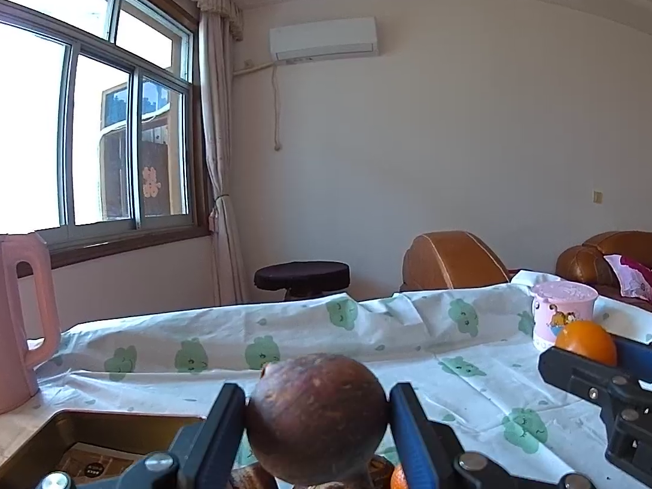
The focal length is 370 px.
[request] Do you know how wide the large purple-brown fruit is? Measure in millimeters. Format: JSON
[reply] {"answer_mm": 42}
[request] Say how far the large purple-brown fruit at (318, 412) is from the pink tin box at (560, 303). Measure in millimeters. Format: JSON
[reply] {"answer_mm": 425}
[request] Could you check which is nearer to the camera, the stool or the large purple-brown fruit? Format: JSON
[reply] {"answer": "large purple-brown fruit"}
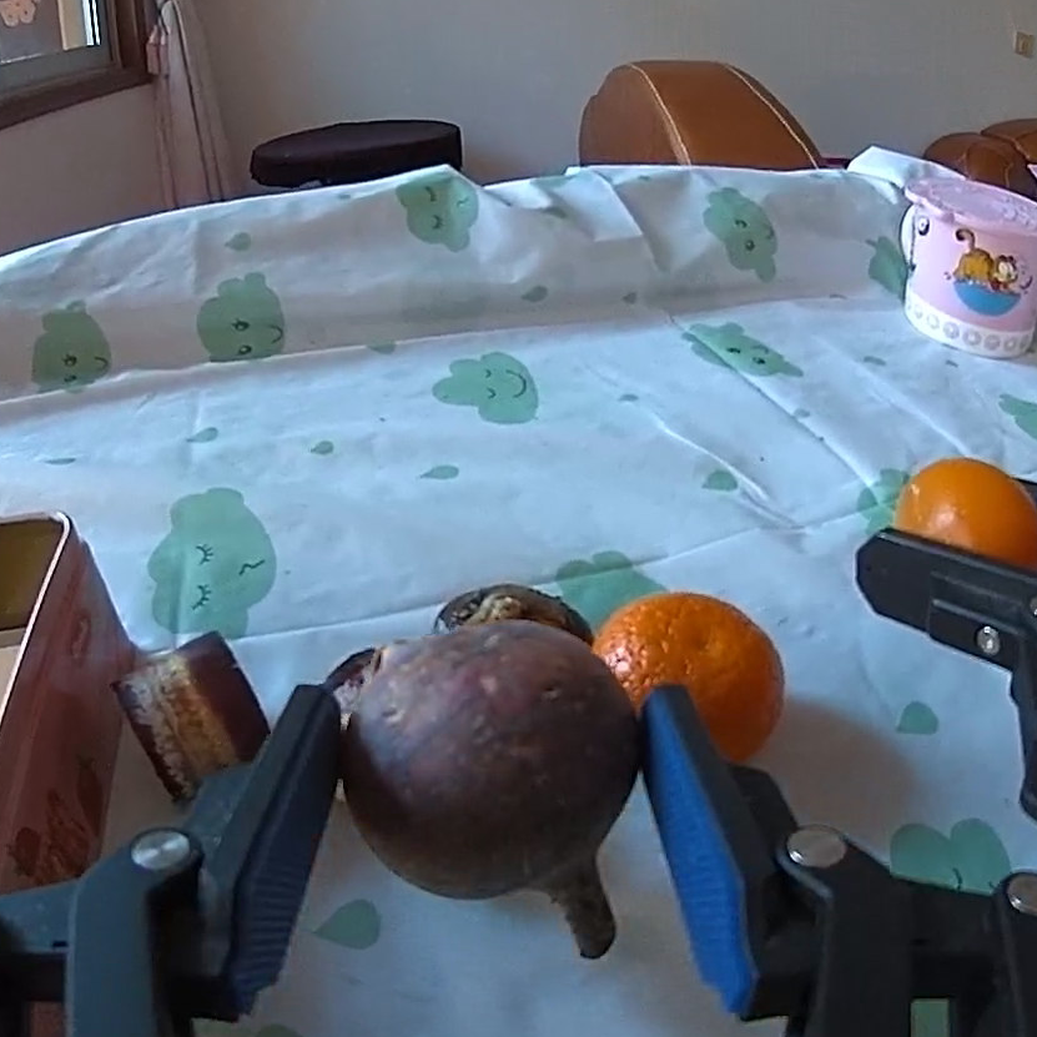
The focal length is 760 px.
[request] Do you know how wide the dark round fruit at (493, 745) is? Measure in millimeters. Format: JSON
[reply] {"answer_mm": 43}
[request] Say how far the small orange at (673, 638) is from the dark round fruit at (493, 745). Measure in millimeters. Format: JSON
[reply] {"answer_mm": 70}
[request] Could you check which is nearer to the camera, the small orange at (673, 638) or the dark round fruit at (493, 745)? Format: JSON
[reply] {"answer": "dark round fruit"}
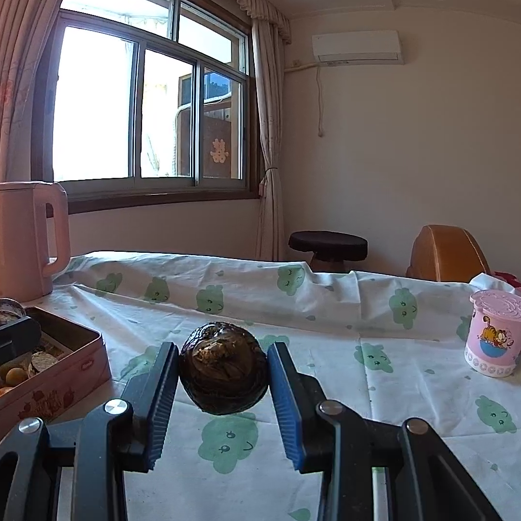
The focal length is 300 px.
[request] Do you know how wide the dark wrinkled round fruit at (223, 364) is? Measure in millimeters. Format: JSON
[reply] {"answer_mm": 35}
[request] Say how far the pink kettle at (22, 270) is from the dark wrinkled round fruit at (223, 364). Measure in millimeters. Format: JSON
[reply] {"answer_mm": 485}
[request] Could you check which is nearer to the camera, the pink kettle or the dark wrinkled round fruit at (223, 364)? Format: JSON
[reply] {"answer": "dark wrinkled round fruit"}
